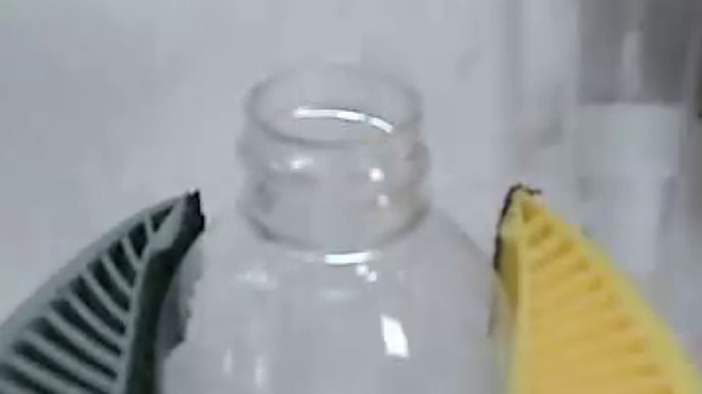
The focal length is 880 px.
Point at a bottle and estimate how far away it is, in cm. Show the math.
Location: (334, 377)
Endpoints: (166, 307), (506, 314)
Span in the image = √((506 − 166)² + (314 − 307)²) = 340 px
Actual span ≈ 4.2 cm
Depth = focal length × actual span ÷ span in the image = 880 × 4.2 ÷ 340 = 10.9 cm
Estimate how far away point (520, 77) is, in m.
0.20
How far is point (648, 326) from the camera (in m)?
0.10
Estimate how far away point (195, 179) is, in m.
0.21
